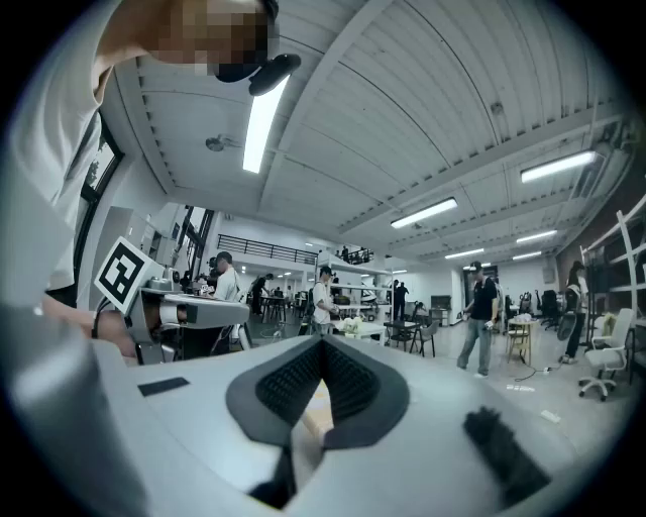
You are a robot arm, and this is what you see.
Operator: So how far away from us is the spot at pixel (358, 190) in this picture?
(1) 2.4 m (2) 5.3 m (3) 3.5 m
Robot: (1)
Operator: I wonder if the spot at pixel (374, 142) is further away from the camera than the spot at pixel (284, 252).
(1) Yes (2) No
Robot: (2)
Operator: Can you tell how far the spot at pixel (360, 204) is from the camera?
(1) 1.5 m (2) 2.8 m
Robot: (2)
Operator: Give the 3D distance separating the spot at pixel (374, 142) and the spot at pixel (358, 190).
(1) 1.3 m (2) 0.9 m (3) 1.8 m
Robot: (2)
